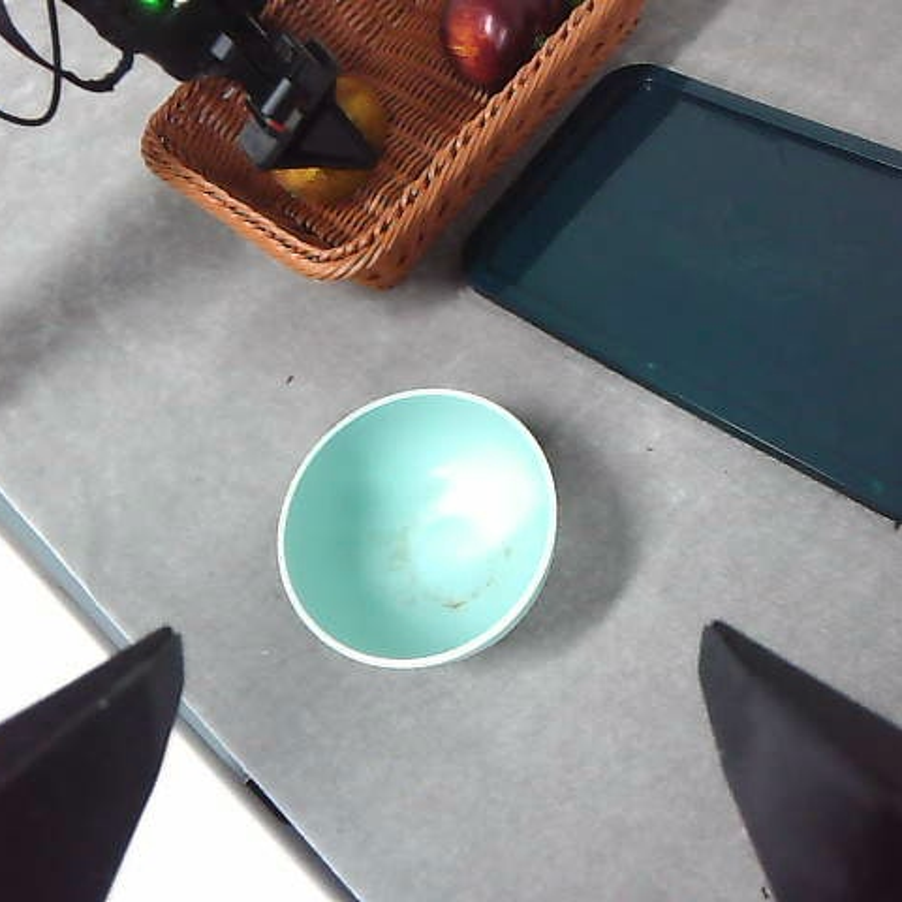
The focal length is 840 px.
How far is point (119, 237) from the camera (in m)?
0.548
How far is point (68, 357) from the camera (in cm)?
51.7
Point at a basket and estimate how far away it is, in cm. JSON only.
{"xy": [391, 170], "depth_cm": 48.9}
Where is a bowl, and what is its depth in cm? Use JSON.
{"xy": [418, 528], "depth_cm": 40.5}
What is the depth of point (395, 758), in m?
0.363
